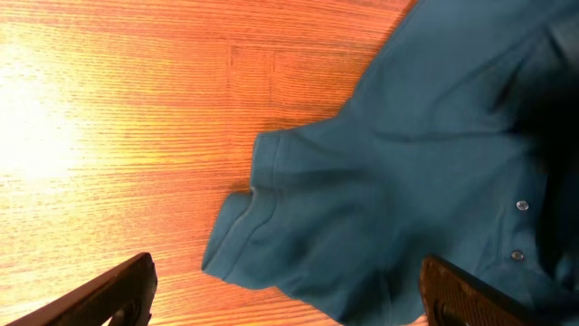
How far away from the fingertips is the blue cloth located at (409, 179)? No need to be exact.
24 cm
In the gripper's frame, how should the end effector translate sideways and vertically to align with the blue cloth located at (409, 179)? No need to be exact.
right by 12 cm and down by 7 cm
